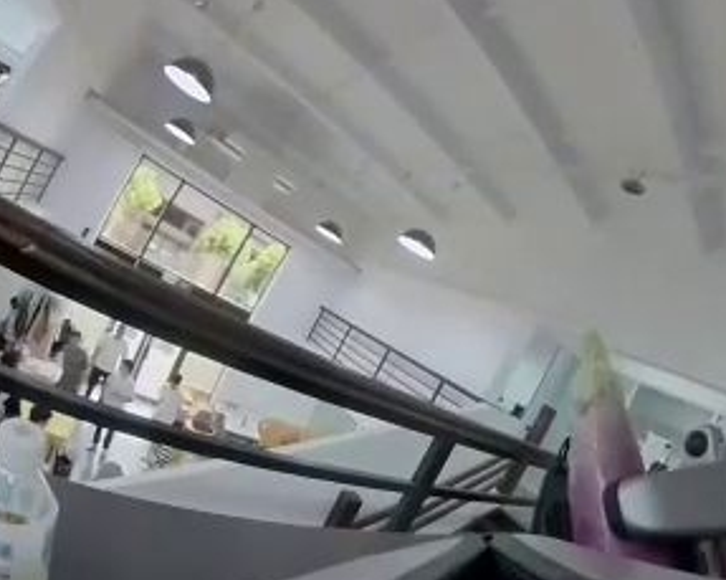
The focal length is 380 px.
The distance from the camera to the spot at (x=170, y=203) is 275.7 in.
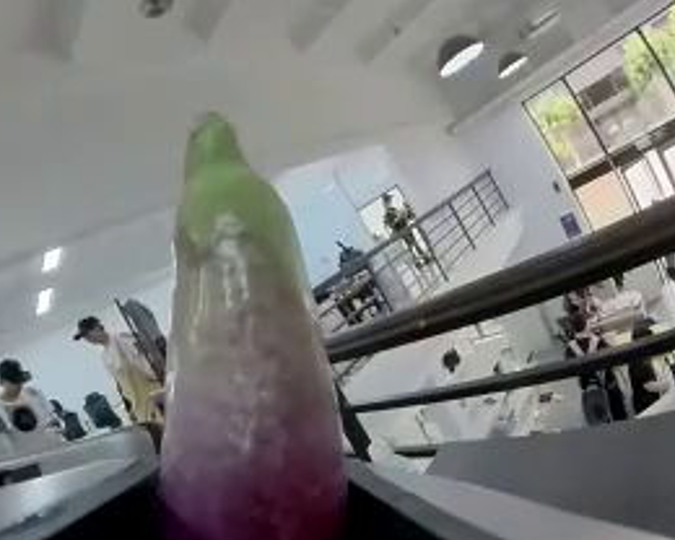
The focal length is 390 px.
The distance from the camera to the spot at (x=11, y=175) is 75.0 in.
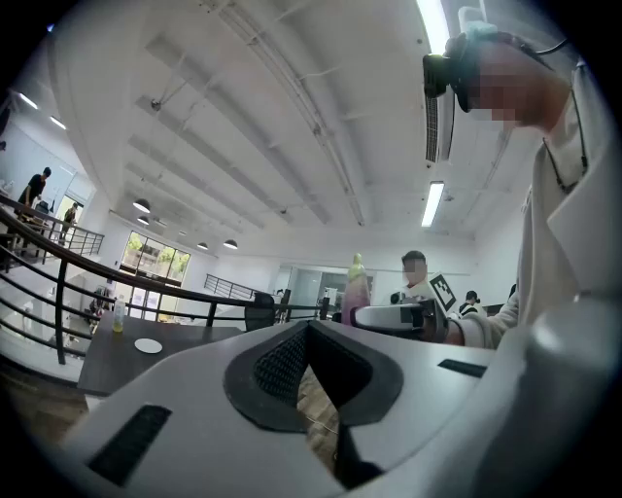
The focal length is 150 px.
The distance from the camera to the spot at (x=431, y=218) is 84.1 in.
